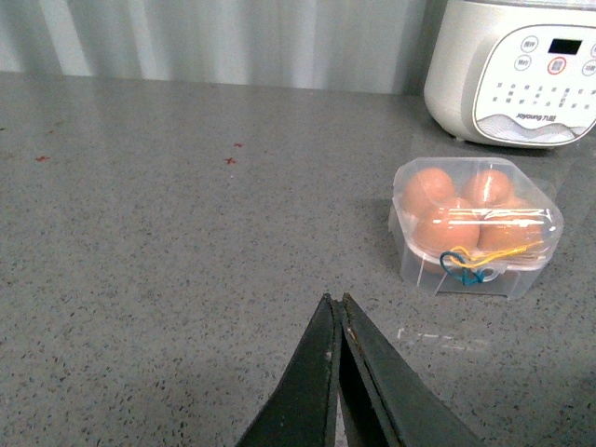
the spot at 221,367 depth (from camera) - 0.205 m
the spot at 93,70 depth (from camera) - 0.708 m
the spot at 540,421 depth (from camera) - 0.189 m
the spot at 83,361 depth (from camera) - 0.205 m
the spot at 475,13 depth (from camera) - 0.425 m
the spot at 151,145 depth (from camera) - 0.449 m
